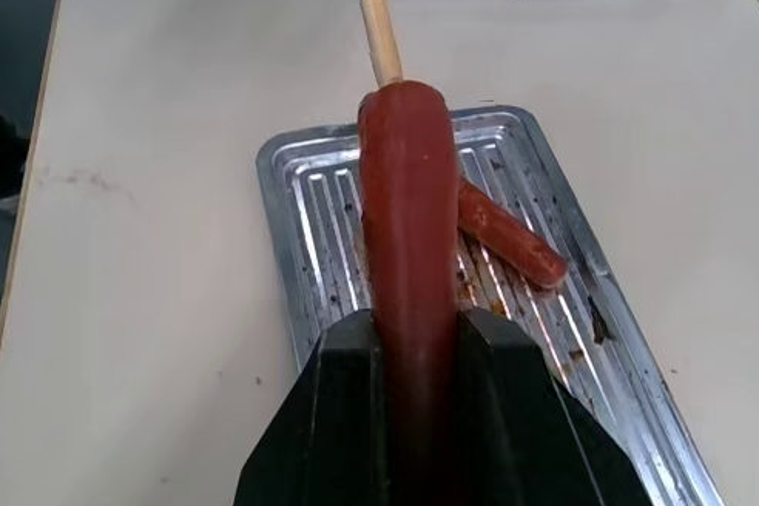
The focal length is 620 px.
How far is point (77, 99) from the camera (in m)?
0.320
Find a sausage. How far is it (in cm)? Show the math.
Pixel: (485, 219)
Edges: (493, 252), (518, 220)
Size in the image = sqrt((518 - 493)**2 + (252 - 220)**2) = 41 px
Actual size ~ 1.7 cm
Depth = focal length * actual size / size in the image = 620 * 1.7 / 41 = 25.7 cm
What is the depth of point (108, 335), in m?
0.263
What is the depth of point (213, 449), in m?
0.240
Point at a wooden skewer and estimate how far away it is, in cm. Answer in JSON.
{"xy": [389, 51], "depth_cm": 12.8}
